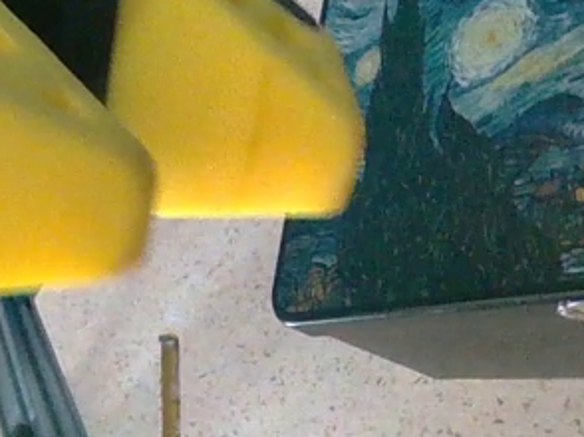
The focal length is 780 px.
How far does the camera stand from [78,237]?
8.2cm

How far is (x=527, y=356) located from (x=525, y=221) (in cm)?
6.4

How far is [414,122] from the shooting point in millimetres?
271

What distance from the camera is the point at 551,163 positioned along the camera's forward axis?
8.87 inches

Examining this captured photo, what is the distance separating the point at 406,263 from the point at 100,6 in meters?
0.137

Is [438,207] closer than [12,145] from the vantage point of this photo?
No

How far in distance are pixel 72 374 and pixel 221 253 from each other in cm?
18.1

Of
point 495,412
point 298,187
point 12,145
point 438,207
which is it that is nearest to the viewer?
point 12,145

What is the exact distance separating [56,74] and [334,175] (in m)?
0.051

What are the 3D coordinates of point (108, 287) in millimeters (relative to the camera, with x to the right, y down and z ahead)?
(-141, 53, 584)

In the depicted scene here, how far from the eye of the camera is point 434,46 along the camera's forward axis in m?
0.279

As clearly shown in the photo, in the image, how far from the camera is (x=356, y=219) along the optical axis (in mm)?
275

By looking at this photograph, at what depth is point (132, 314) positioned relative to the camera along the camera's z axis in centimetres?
54.2

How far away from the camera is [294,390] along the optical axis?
39.2 cm

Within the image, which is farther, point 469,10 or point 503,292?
point 469,10

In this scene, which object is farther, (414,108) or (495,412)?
(495,412)

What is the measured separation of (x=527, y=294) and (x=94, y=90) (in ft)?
0.419

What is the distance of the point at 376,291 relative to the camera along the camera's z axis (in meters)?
0.255

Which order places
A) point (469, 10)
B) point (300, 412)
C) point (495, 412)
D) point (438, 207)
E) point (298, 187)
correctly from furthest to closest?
1. point (300, 412)
2. point (495, 412)
3. point (469, 10)
4. point (438, 207)
5. point (298, 187)

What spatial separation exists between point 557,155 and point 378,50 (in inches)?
3.84

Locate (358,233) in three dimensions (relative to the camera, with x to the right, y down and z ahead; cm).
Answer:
(2.2, 0.5, 27.2)

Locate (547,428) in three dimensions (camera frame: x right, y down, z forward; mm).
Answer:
(90, 75, 291)

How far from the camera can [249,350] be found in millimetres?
430
